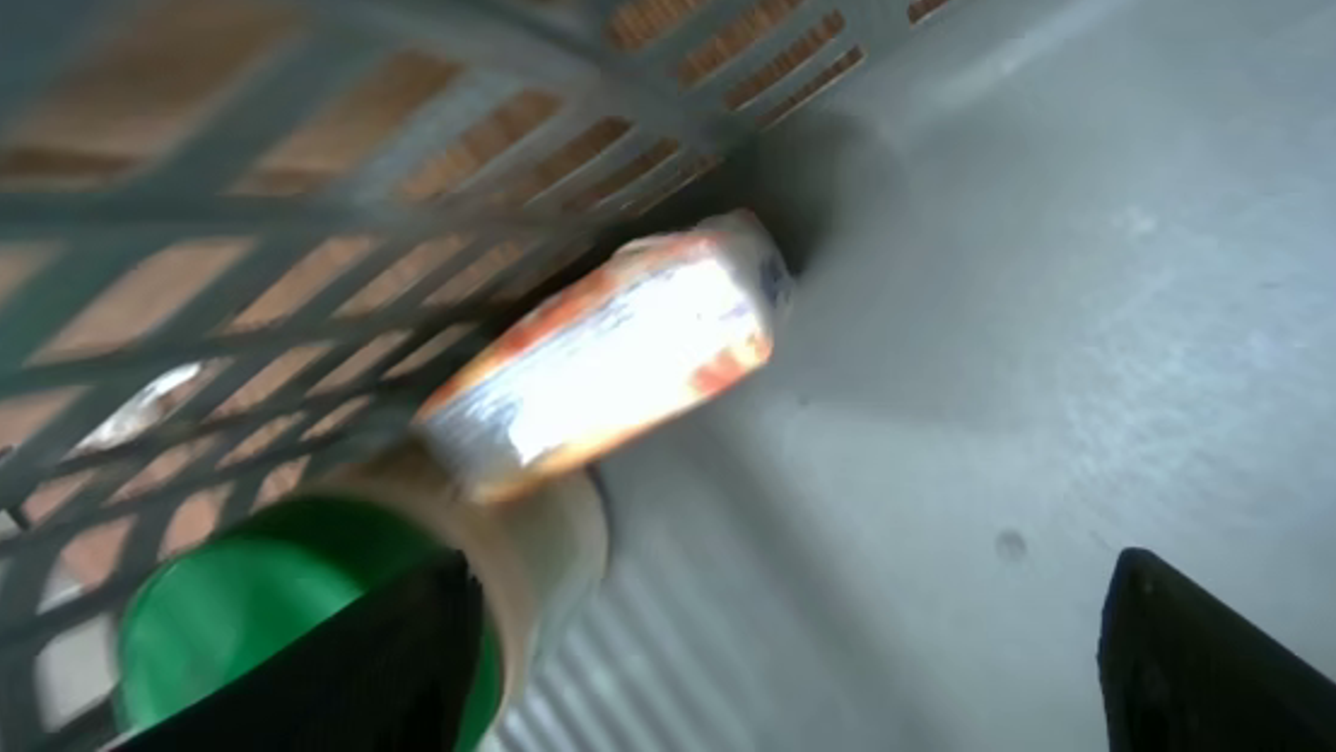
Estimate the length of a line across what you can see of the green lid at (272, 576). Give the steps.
Real span ≈ 5.6 cm
Edge pixels: (121, 671), (383, 508)
Span in the image = √((383 - 121)² + (671 - 508)²) = 309 px
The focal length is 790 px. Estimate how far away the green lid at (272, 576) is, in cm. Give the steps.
Distance = focal length · real span / span in the image = 790 · 5.6 / 309 = 14.3 cm
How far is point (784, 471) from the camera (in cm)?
20.1
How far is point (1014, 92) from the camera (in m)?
0.173
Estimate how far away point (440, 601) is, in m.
0.083
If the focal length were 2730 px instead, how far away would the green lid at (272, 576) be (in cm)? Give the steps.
Distance = focal length · real span / span in the image = 2730 · 5.6 / 309 = 49.5 cm
